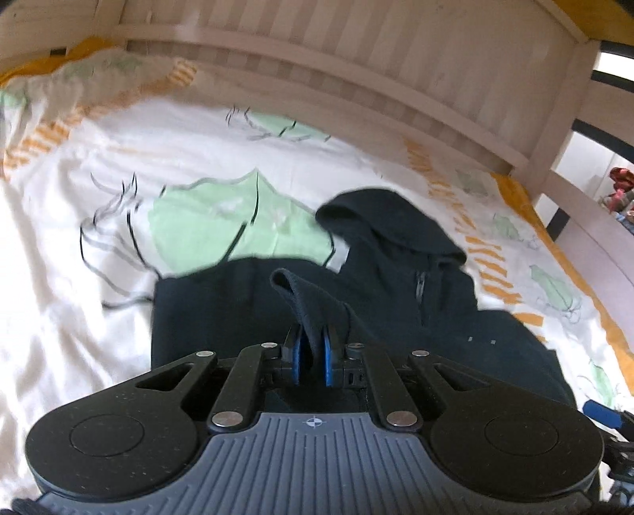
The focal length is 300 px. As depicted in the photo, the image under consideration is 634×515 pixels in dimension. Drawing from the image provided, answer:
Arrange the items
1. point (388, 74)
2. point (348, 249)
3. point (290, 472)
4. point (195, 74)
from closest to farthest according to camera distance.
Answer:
point (290, 472) < point (348, 249) < point (195, 74) < point (388, 74)

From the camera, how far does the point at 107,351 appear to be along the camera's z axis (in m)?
0.16

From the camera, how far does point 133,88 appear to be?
0.59m

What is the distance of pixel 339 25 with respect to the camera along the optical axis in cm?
77.8

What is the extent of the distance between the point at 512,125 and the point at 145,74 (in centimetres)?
139.7

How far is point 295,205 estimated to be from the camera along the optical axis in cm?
40.9

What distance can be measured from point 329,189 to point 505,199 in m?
0.81

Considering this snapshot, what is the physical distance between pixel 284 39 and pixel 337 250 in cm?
92.6

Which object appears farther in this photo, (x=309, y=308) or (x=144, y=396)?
(x=309, y=308)

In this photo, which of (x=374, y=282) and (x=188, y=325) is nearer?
(x=188, y=325)

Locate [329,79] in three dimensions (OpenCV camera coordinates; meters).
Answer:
(0.056, -0.665, 0.905)

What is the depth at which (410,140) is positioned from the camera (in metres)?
0.94

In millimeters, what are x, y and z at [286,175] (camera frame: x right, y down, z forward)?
(-43, -141, 450)

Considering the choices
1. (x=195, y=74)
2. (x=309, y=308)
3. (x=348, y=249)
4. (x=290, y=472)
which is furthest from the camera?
(x=195, y=74)

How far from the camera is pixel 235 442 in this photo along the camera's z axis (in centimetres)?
5.3

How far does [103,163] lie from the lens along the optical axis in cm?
32.9

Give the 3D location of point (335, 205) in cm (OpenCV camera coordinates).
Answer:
(2.7, -7.7, 37.1)

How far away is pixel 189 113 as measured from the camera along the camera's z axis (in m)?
0.57

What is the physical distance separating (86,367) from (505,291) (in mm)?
552

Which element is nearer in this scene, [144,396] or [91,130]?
[144,396]

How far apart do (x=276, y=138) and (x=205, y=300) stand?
467mm

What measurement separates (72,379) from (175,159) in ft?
1.17

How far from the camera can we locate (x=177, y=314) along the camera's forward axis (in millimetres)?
191
